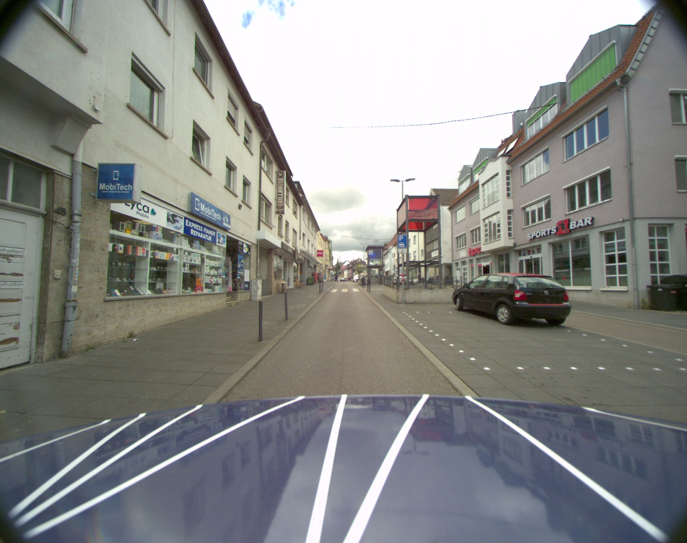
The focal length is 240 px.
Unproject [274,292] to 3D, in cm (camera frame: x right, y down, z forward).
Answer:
(-466, 123, 1605)

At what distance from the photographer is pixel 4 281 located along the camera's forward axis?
3.42 metres

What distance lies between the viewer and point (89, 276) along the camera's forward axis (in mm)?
4416

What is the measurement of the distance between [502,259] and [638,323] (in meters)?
13.3

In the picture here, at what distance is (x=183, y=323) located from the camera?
7011mm

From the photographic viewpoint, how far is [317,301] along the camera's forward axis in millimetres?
14212

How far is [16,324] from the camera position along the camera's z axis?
3.58m

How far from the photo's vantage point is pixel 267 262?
1559 centimetres

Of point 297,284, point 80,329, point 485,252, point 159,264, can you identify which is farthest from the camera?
point 297,284

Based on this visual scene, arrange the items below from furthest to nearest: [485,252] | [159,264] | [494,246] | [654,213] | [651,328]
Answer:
[485,252] → [494,246] → [654,213] → [651,328] → [159,264]

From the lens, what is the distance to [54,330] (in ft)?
12.8

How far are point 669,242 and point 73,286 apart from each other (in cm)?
1977

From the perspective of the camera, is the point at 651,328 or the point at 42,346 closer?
the point at 42,346

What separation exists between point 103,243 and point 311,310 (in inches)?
294

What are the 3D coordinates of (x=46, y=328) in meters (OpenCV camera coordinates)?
(-4.68, 0.84, 3.78)

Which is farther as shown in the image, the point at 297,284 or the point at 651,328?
the point at 297,284

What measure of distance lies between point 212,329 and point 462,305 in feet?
27.4

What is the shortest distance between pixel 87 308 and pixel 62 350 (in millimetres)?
783

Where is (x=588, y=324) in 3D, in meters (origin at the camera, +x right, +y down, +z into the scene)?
(7.83, 1.62, 7.76)

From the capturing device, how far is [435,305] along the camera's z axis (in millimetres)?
11391

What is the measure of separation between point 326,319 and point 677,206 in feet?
51.2

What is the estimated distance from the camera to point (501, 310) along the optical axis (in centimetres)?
690

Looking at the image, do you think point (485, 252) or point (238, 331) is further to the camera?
point (485, 252)
